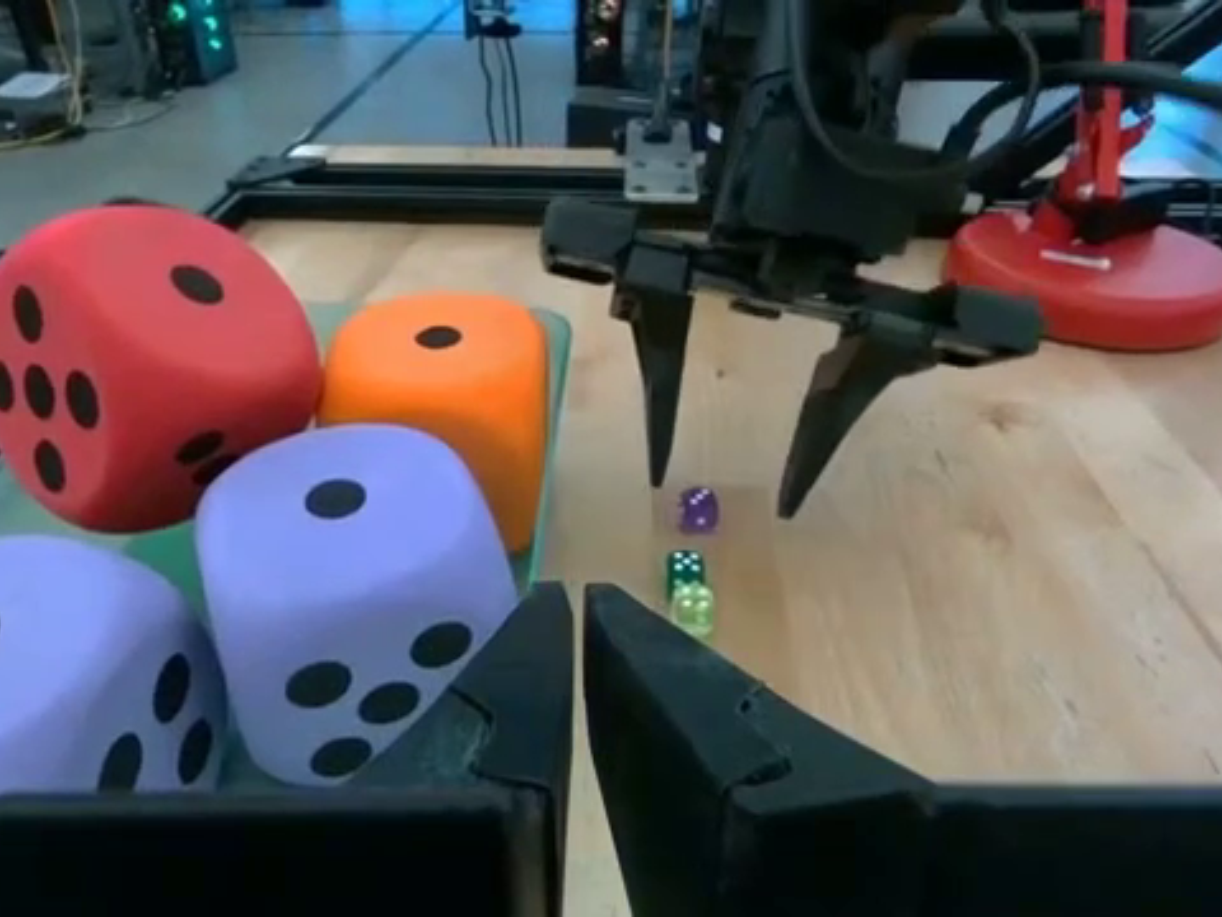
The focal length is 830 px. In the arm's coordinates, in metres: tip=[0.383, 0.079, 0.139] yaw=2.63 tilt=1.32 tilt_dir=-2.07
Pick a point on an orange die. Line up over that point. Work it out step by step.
Orange die: pixel (439, 383)
Spot straight below the gripper: below the picture
Offset right in the picture: about -0.032 m
Offset up in the picture: about 0.162 m
Picture right, in the arm's axes = (cos(yaw), sin(yaw)) = (cos(2.63), sin(2.63)) = (-0.872, 0.490)
Picture up, in the arm's axes = (-sin(yaw), cos(yaw)) = (-0.490, -0.872)
Move = offset right * picture right + offset up * picture up = -0.032 * (-0.872, 0.490) + 0.162 * (-0.490, -0.872) = (-0.051, -0.157) m
New position = tip + move = (0.383, 0.079) + (-0.051, -0.157) = (0.332, -0.078) m
Length of the move = sqrt((-0.051)^2 + (-0.157)^2) = 0.165 m
Lined up to begin with (within 0.02 m)? 0.165 >= 0.02, so no
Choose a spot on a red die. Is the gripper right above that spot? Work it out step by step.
Red die: pixel (141, 355)
Spot straight below the gripper: below the picture
Offset right in the picture: about -0.111 m
Offset up in the picture: about 0.126 m
Picture right, in the arm's axes = (cos(yaw), sin(yaw)) = (cos(2.63), sin(2.63)) = (-0.872, 0.490)
Picture up, in the arm's axes = (-sin(yaw), cos(yaw)) = (-0.490, -0.872)
Move = offset right * picture right + offset up * picture up = -0.111 * (-0.872, 0.490) + 0.126 * (-0.490, -0.872) = (0.035, -0.164) m
New position = tip + move = (0.383, 0.079) + (0.035, -0.164) = (0.418, -0.085) m
Length of the move = sqrt(0.035^2 + (-0.164)^2) = 0.168 m
Lined up (within 0.02 m)? 0.168 >= 0.02, so no
